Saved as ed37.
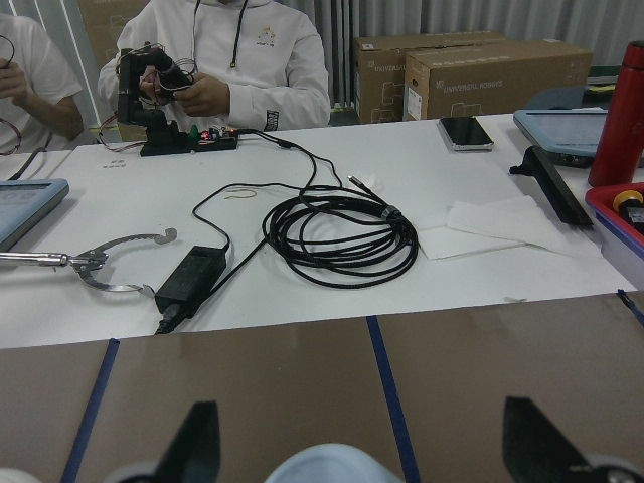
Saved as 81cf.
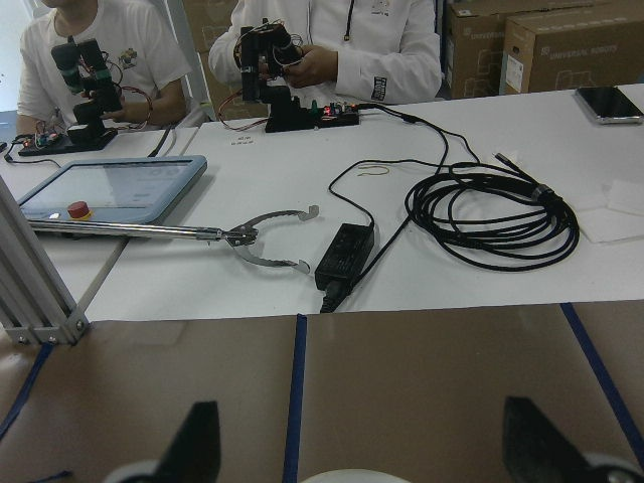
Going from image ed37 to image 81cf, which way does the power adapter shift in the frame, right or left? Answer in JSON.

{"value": "right"}

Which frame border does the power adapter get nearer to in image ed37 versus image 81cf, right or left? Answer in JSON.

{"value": "left"}

